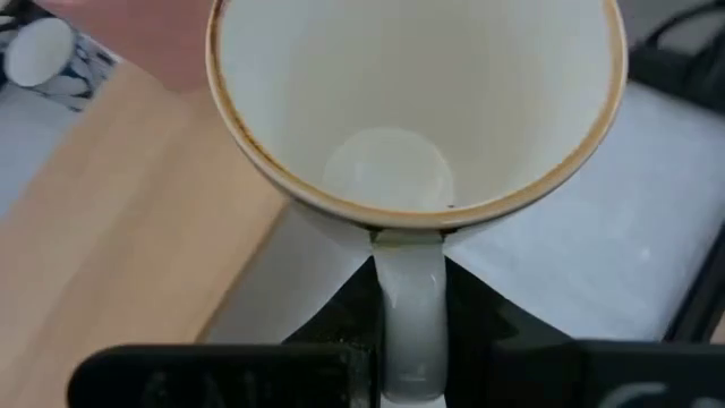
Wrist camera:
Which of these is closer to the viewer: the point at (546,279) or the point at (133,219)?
The point at (133,219) is closest.
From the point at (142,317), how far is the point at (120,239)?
I get 0.059 m.
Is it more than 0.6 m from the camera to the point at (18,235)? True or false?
False.
